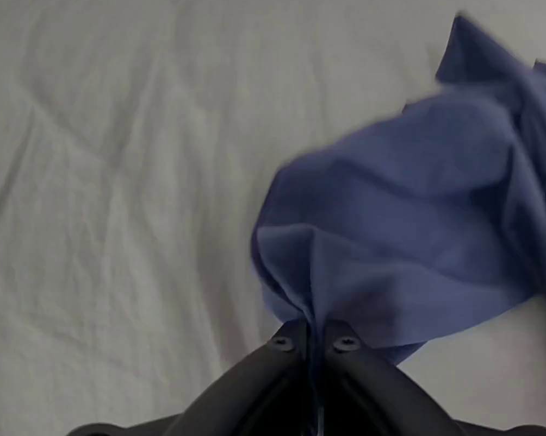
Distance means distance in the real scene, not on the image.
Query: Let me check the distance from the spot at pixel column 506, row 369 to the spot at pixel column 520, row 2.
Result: 0.565 m
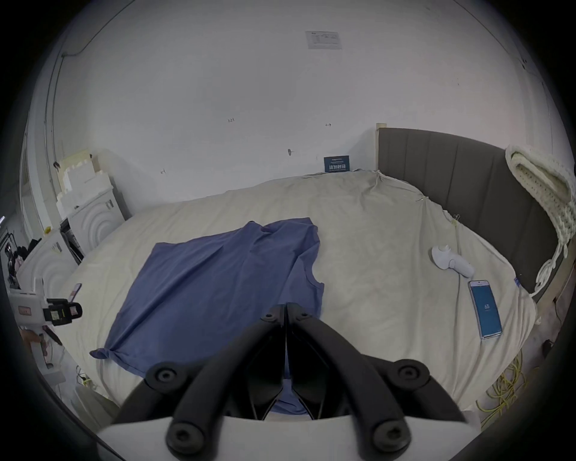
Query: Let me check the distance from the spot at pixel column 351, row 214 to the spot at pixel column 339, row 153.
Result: 0.683 m
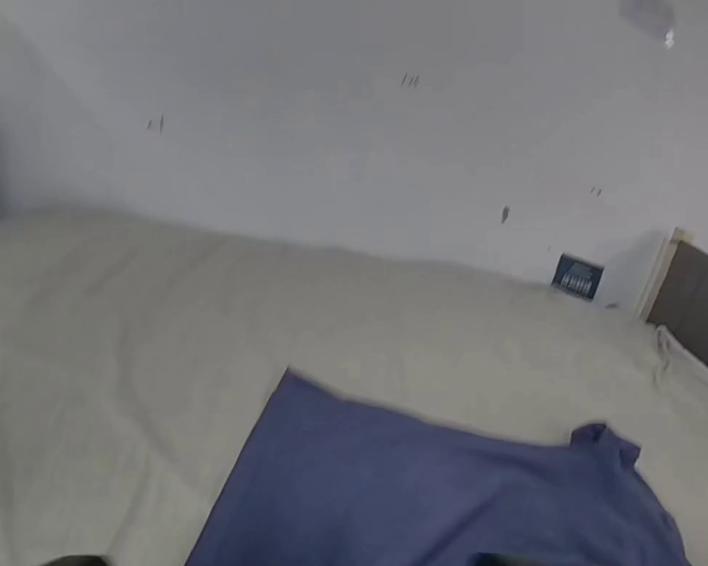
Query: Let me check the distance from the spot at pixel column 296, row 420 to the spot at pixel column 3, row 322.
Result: 0.457 m
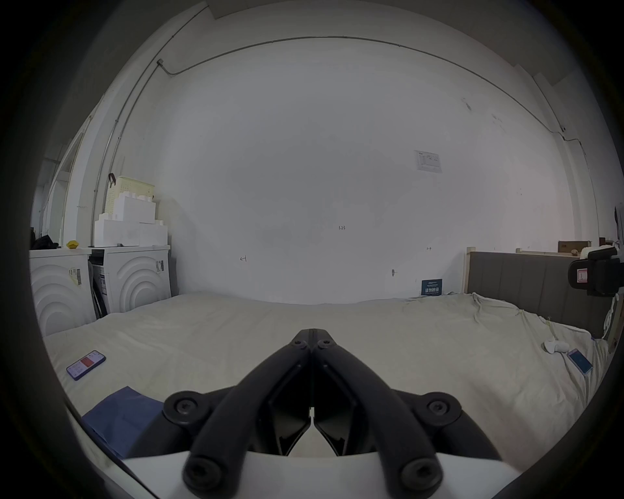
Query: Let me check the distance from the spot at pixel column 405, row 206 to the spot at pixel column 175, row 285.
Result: 1.840 m
